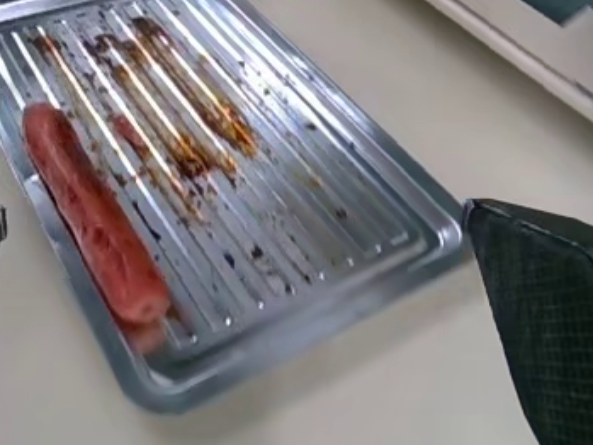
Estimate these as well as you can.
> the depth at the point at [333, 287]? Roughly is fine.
I'd say 25 cm.
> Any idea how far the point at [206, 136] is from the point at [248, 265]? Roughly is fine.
It's about 7 cm.
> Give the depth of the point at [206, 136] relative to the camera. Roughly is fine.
The point at [206, 136] sits about 29 cm away.
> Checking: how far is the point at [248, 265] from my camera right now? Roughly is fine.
Roughly 25 cm.
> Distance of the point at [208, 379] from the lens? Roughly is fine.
21 cm from the camera.
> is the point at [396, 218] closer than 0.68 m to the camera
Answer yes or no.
Yes
